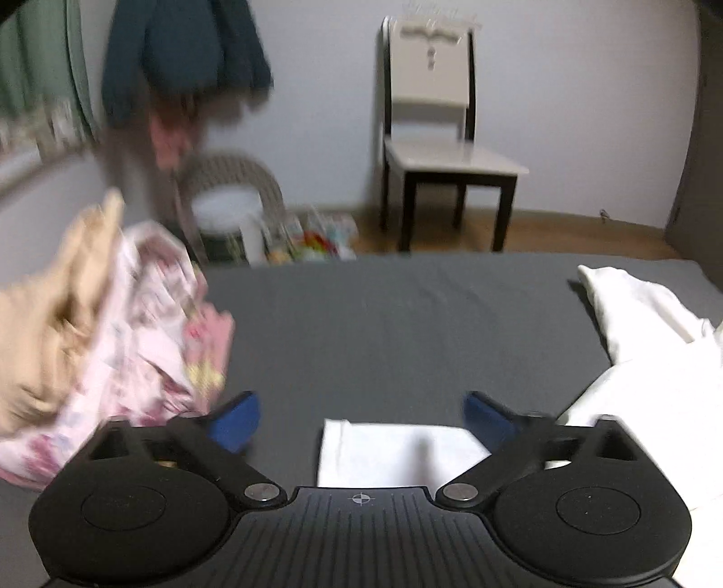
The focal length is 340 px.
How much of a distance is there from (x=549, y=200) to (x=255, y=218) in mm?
1372

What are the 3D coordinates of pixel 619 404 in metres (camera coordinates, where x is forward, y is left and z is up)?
(0.201, -0.204, -0.068)

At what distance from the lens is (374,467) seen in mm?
190

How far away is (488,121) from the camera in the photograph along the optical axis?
1.182 metres

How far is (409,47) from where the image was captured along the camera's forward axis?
93.5 centimetres

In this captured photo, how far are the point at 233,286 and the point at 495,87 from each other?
1370 millimetres

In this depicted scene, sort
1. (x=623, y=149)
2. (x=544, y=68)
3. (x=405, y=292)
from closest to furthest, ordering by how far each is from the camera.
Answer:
(x=405, y=292)
(x=544, y=68)
(x=623, y=149)

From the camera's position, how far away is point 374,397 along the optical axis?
0.244 m

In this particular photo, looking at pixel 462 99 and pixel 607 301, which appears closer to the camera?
pixel 607 301

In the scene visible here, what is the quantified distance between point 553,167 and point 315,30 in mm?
1212

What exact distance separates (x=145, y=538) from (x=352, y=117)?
137.9 cm

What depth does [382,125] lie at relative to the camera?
1182 mm

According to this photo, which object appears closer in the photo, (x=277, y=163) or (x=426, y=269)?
(x=426, y=269)

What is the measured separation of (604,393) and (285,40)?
1.365m

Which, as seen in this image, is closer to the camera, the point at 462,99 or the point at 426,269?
the point at 426,269

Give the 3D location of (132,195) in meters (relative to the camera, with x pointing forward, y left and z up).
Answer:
(1.037, 0.858, 0.465)

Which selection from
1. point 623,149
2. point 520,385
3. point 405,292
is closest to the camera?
point 520,385

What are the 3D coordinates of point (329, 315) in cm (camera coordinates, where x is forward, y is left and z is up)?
(30.7, 2.5, 0.2)

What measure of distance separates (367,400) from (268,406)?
72 mm

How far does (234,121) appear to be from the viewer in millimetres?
1113

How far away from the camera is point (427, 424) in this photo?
0.746 ft

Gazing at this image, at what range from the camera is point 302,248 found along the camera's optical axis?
1.178 meters

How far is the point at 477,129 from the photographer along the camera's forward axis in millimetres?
1203
